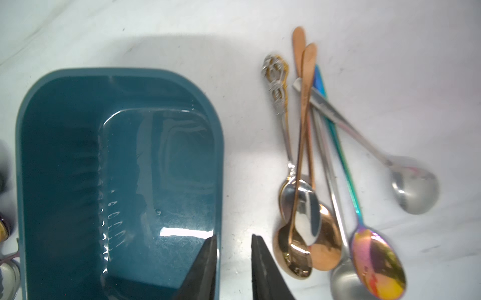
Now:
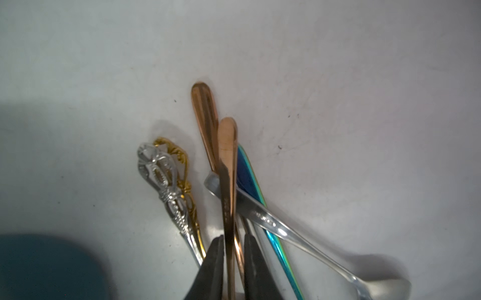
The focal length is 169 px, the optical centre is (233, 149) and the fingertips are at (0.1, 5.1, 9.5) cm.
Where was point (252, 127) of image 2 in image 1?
[325, 55]
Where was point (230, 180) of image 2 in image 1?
[309, 80]
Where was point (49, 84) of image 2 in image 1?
[220, 26]
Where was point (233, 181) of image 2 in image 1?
[313, 80]
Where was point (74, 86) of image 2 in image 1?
[231, 28]
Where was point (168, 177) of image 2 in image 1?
[278, 75]
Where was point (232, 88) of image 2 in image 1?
[316, 32]
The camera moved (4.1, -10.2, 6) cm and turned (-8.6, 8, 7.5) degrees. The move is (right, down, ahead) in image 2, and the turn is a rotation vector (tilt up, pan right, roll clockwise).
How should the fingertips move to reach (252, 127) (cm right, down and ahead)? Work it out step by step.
Match in image 1: (325, 55)
Lens distortion: small, but non-square pixels can throw off triangulation
Estimated depth ≈ 9.2 cm
Right of the camera = (x - centre x) * depth / focal length = (252 - 233) * 9.2 / 169 = 1.0 cm
Down from the camera = (y - centre y) * depth / focal length = (127 - 149) * 9.2 / 169 = -1.2 cm
From the fingertips = (right, down, depth) - fingertips = (1.0, -1.2, 9.2) - (0.1, 5.1, 9.5) = (0.9, -6.3, -0.3) cm
Is that point where the fingertips would close? no
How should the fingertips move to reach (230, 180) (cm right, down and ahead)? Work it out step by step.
Match in image 1: (309, 80)
Lens distortion: small
Without the rotation = (309, 80) rotated by (8.6, -8, -7.5) degrees = (276, 44)
Shift in y = 44 - 180 = -136 px
Pixels from centre = 44 - 149 = -105 px
Depth = (focal length * move down - pixels from centre * move ahead) / shift = (169 * (-10.2) - (-105) * 6) / (-136) = (-1723.8 - (-630)) / (-136) = -1093.8 / (-136) = 8.0 cm
Right of the camera ≈ -0.2 cm
Down from the camera ≈ 1.3 cm
From the fingertips = (right, down, depth) - fingertips = (-0.2, 1.3, 8.0) - (0.1, 5.1, 9.5) = (-0.3, -3.8, -1.5) cm
Is that point where the fingertips would close? no
